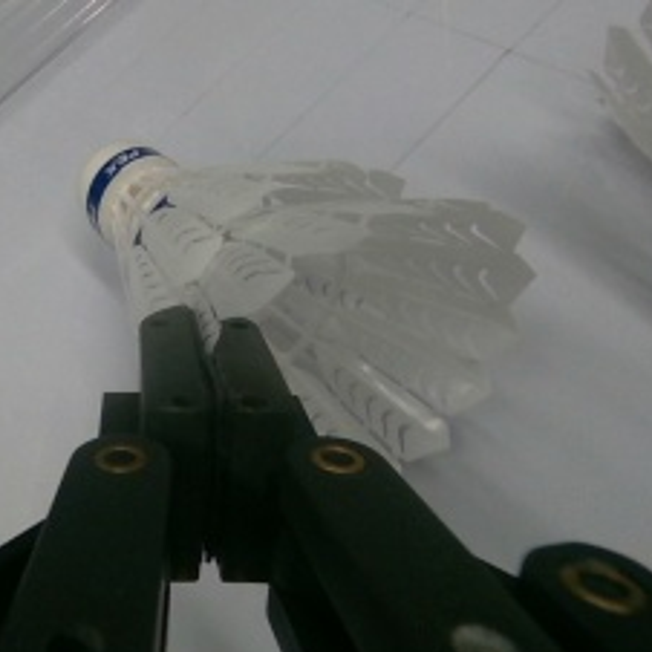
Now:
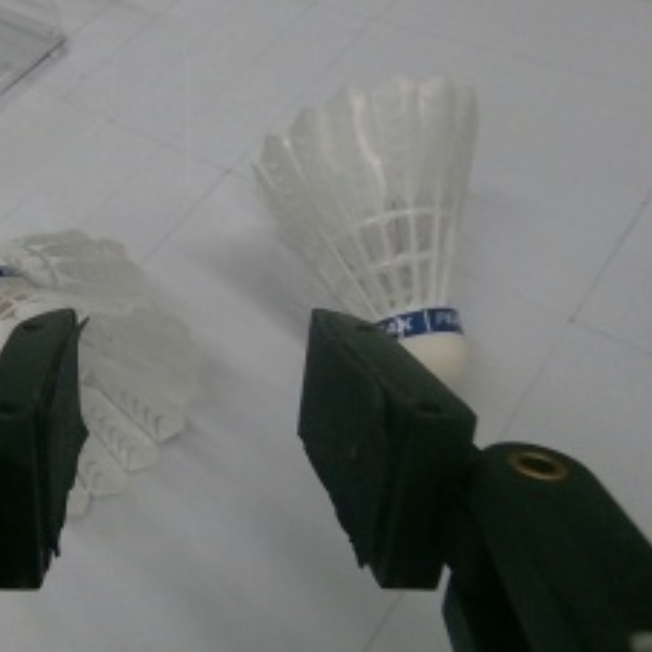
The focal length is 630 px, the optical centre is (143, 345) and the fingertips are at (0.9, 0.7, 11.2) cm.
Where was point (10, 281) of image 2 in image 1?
[215, 216]
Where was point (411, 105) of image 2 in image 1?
out of view
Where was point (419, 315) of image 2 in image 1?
out of view
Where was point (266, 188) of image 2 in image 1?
[639, 67]
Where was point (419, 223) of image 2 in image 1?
out of view
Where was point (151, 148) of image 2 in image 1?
[389, 18]
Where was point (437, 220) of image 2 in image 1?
out of view
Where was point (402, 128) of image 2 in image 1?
out of view
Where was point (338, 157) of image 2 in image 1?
out of view
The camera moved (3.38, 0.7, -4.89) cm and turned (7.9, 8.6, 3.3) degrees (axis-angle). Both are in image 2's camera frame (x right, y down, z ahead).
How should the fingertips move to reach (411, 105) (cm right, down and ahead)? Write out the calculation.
In image 1: out of view, so can't triangulate
Estimated depth ~ 15.8 cm
Right of the camera = (x - centre x) * depth / focal length = (411 - 143) * 15.8 / 630 = 6.7 cm
Down from the camera = (y - centre y) * depth / focal length = (105 - 345) * 15.8 / 630 = -6.0 cm
From the fingertips = (right, down, depth) - fingertips = (6.7, -6.0, 15.8) - (0.9, 0.7, 11.2) = (5.8, -6.7, 4.6) cm
If I closed now, would that point be between the fingertips? no
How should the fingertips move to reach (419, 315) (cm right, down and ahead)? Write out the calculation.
In image 1: out of view, so can't triangulate
Estimated depth ~ 15.5 cm
Right of the camera = (x - centre x) * depth / focal length = (419 - 143) * 15.5 / 630 = 6.8 cm
Down from the camera = (y - centre y) * depth / focal length = (315 - 345) * 15.5 / 630 = -0.7 cm
From the fingertips = (right, down, depth) - fingertips = (6.8, -0.7, 15.5) - (0.9, 0.7, 11.2) = (5.9, -1.4, 4.3) cm
If I closed now, would that point be between the fingertips? no
